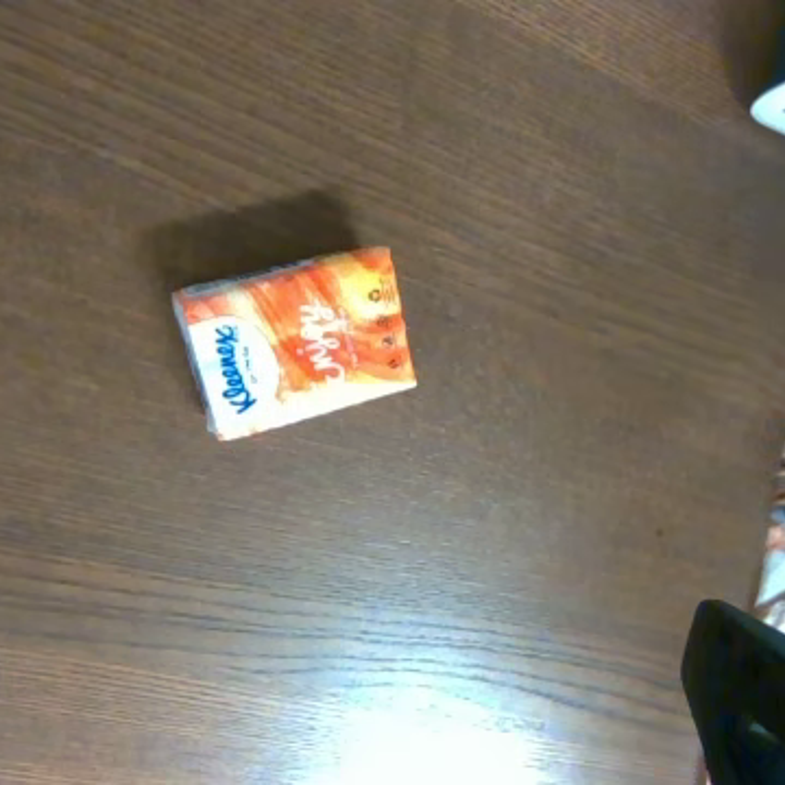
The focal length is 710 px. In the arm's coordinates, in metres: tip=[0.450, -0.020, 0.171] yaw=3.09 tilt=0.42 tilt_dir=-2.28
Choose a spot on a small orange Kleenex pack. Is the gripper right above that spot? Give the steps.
Small orange Kleenex pack: pixel (293, 328)
Where the gripper would land: (221, 435)
Gap right in the picture: about 0.025 m
Gap up in the picture: about 0.036 m
Picture right, in the arm's axes = (cos(yaw), sin(yaw)) = (cos(3.09), sin(3.09)) = (-0.999, 0.052)
Picture up, in the arm's axes = (-sin(yaw), cos(yaw)) = (-0.052, -0.999)
Move = gap right * picture right + gap up * picture up = 0.025 * (-0.999, 0.052) + 0.036 * (-0.052, -0.999) = (-0.027, -0.035) m
New position = tip + move = (0.450, -0.020) + (-0.027, -0.035) = (0.423, -0.055) m
Length of the move = sqrt((-0.027)^2 + (-0.035)^2) = 0.044 m
Lined up (within 0.02 m)? 0.044 >= 0.02, so no
